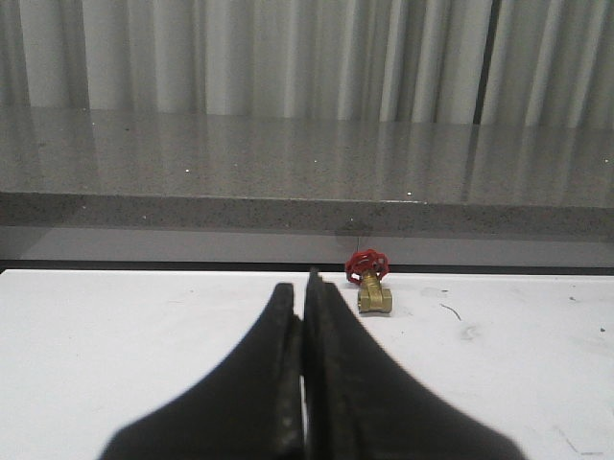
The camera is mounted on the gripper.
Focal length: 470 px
the surface at (424, 350) z distance from camera: 445 mm
the surface at (530, 392) distance from lens: 397 mm
the surface at (507, 212) depth (from camera): 571 mm
real distance the surface at (530, 392) to the surface at (424, 350): 92 mm
relative depth the surface at (480, 17) wrt the surface at (246, 407): 1033 mm
the surface at (497, 221) depth estimate: 576 mm
the surface at (116, 246) depth: 570 mm
